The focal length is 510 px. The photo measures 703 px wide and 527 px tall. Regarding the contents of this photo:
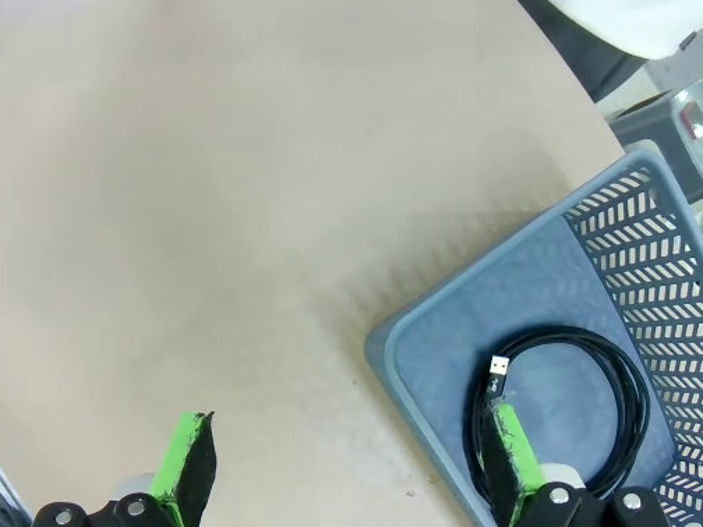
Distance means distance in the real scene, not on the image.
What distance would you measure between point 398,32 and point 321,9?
67mm

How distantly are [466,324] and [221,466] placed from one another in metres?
0.210

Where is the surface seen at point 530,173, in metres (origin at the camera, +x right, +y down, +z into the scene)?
(0.149, -0.075, 0.399)

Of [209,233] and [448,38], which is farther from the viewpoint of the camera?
[448,38]

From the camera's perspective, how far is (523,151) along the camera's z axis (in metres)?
0.400

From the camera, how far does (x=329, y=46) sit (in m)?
0.383

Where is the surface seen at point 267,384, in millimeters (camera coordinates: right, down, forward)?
(-60, 85, 349)

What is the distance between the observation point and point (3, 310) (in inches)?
12.65

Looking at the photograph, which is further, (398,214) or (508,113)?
(508,113)

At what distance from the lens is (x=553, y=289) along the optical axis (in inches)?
15.29

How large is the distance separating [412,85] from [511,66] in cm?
9.8

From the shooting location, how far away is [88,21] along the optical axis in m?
0.354

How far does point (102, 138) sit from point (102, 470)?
0.251m

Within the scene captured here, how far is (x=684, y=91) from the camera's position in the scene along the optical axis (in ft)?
3.468

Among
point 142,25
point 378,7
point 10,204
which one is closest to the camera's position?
point 10,204

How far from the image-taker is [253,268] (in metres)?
0.356

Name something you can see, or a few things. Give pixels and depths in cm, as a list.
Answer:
- basket (691, 282): 30.0 cm

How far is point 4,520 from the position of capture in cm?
39.9
